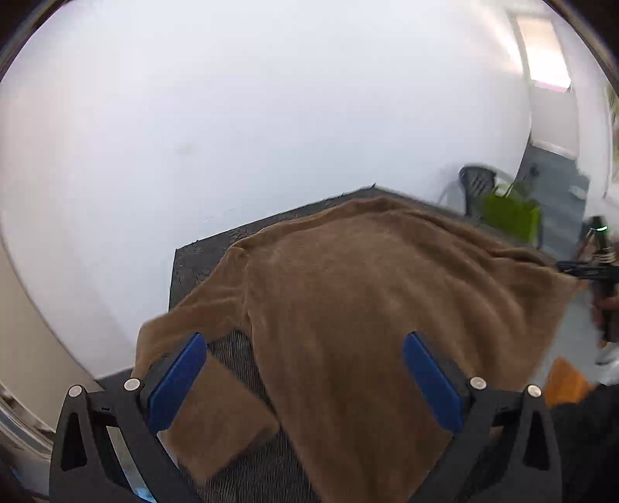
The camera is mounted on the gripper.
* **lens-to-surface at 245,209 distance:** 782 millimetres
* **the surface at 440,120 camera distance:** 910 millimetres
* **sensor-to-surface at 242,430 distance:** 178 millimetres
* **the surface at 217,139 distance from lens:** 645 millimetres
* **more distant of the surface at 382,80 / the surface at 200,434:** The surface at 382,80
* **real distance the surface at 217,139 to the surface at 382,80:** 707 millimetres
